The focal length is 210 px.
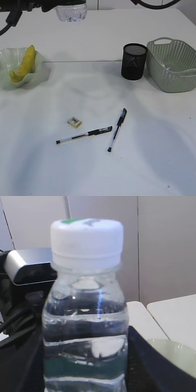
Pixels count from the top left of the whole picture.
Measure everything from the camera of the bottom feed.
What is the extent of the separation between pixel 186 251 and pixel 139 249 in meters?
0.297

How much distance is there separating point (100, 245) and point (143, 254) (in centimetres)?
135.2

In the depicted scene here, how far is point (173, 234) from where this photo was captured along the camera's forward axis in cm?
131.1

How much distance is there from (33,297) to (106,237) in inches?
7.00

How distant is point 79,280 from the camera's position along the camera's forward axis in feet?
0.286

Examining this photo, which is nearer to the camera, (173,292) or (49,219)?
(49,219)

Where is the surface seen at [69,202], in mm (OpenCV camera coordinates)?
(-157, -501, 1131)

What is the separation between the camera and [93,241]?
81 mm

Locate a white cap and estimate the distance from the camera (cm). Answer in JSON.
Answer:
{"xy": [86, 235], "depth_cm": 8.0}

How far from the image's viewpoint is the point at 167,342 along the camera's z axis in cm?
59.9

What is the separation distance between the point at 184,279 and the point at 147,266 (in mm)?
272

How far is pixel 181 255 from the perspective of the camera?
138.2 centimetres

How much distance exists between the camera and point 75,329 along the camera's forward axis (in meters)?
0.086

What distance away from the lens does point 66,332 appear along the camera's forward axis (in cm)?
8.6

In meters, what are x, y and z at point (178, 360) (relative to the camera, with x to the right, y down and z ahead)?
(0.211, 0.175, 0.576)

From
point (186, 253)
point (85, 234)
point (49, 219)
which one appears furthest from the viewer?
point (186, 253)

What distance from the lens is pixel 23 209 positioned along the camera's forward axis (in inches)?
45.07

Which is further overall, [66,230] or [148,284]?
[148,284]
